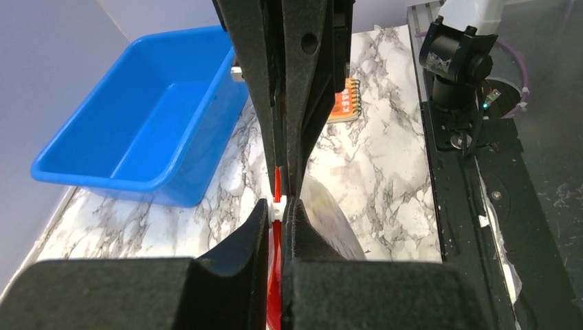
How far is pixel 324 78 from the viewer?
0.553 feet

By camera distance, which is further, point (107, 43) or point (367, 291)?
point (107, 43)

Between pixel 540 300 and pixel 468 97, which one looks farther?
pixel 468 97

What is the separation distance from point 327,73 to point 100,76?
794mm

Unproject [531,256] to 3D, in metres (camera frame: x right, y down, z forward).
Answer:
(0.280, 0.103, 0.348)

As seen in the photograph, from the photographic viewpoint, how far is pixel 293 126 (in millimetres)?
147

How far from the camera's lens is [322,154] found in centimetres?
51.7

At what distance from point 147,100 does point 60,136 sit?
20.8cm

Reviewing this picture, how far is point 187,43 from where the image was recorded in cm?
65.6

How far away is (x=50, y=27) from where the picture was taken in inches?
25.14

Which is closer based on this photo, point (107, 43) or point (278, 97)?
point (278, 97)

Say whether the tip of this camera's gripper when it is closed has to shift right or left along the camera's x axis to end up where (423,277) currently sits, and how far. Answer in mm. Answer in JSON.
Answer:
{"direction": "right", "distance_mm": 21}

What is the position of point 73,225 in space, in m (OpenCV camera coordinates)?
(-0.434, 0.112, 0.579)

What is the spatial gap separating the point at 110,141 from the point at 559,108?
806 mm

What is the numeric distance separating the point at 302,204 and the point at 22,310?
11.2 centimetres

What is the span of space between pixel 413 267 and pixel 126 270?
32 mm

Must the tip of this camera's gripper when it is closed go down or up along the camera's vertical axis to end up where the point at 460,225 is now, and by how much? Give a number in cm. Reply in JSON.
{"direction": "down", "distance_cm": 5.6}

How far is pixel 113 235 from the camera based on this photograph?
1.764 ft

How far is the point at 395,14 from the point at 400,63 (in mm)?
178

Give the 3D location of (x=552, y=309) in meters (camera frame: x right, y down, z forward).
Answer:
(0.277, 0.151, 0.317)

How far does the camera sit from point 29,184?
589 mm

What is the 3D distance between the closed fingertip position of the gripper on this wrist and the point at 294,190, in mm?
12

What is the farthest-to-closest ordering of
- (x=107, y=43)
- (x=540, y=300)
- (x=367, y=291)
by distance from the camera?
(x=107, y=43) → (x=540, y=300) → (x=367, y=291)

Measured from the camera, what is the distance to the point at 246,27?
0.437ft

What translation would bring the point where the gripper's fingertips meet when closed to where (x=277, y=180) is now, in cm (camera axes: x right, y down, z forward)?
(-0.1, -1.2, 0.3)

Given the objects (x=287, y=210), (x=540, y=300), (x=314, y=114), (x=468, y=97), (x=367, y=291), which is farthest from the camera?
(x=468, y=97)

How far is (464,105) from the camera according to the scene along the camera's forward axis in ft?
1.54
